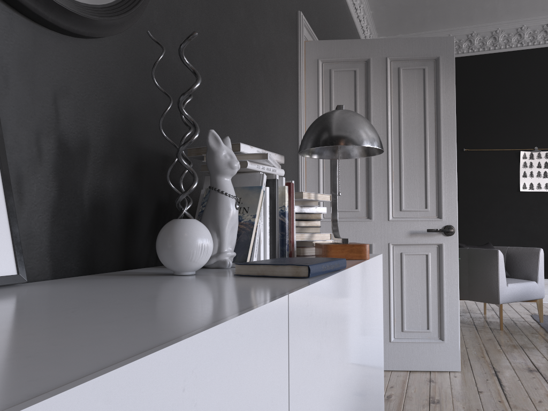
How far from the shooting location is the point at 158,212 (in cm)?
160

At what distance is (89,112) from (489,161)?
257 inches

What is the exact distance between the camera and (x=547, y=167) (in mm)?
6506

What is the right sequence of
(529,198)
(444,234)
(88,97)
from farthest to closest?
(529,198) → (444,234) → (88,97)

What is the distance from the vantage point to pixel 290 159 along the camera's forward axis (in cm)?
310

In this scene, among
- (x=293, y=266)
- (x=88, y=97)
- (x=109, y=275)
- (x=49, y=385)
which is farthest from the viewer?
(x=88, y=97)

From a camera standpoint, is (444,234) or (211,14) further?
(444,234)

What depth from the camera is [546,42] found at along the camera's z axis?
653 cm

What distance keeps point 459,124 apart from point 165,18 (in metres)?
6.10

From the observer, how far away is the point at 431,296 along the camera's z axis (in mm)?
3350

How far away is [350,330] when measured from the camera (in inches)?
51.9

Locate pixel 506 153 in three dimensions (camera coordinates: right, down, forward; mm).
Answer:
(3273, -868, 6679)

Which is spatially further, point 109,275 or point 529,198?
point 529,198

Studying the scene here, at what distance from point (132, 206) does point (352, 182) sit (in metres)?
2.21

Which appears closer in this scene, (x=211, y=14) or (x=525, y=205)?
(x=211, y=14)

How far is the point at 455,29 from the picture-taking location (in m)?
6.84

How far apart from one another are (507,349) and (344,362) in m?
3.31

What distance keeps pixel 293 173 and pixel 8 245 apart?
2.35m

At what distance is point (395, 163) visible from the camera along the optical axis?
11.2 ft

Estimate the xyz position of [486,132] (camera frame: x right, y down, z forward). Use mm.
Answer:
(3029, -1178, 6773)

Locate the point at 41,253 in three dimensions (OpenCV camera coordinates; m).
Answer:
(-0.55, 0.09, 1.12)

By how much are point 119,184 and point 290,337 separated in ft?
2.77

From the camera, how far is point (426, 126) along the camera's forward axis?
339 cm
